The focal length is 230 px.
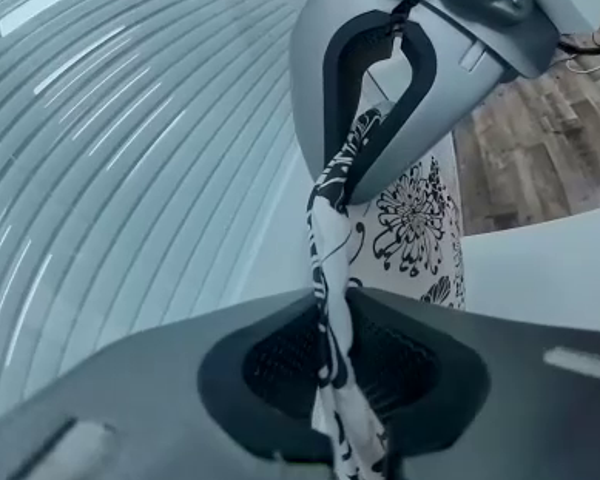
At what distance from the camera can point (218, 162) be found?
24.2 centimetres

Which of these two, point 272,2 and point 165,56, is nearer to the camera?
point 165,56

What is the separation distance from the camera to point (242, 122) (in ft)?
0.860

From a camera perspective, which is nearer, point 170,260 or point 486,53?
point 486,53

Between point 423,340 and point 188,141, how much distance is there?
0.254 metres

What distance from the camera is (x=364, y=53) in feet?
0.292

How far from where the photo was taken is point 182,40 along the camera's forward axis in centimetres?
20.2

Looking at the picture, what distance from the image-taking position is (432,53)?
6.5cm

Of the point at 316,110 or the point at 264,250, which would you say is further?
the point at 264,250

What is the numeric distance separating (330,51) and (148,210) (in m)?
0.199

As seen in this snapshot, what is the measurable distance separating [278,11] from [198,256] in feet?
1.441

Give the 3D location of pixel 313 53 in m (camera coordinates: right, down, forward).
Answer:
(0.004, -0.085, 0.084)

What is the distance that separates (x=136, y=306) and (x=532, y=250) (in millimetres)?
568

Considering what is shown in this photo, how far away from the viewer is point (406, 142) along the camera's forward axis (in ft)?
0.285

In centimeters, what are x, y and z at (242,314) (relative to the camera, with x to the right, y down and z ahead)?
(-2.1, 2.7, 8.7)

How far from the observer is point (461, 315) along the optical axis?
0.074 metres

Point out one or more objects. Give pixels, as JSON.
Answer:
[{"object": "seat", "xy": [560, 256]}]

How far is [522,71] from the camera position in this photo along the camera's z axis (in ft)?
0.171
